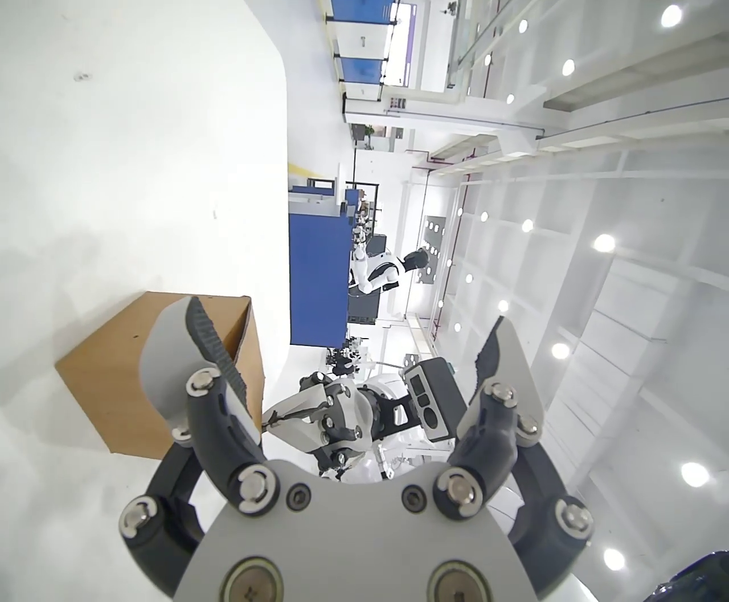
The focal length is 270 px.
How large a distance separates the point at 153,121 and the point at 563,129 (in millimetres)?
6668

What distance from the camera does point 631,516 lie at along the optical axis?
3.296 m

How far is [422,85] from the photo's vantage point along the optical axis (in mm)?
5274

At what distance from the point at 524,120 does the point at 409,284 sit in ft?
13.757

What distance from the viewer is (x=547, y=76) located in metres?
4.240

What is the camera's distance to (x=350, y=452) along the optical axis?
247 mm

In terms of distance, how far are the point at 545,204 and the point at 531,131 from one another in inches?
54.67

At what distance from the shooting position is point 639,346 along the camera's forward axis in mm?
3563

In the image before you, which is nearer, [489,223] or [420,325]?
[489,223]

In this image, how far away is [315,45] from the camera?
3370 mm

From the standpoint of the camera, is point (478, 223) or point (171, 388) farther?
point (478, 223)

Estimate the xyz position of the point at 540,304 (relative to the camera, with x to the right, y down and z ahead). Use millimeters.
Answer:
(3446, -78, 4976)

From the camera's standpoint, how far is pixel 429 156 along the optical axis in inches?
271.26

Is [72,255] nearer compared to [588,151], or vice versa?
[72,255]

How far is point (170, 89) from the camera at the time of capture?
19.8 cm

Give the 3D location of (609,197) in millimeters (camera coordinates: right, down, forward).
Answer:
(4011, -1744, 4030)

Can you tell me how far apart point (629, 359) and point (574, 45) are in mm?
4794

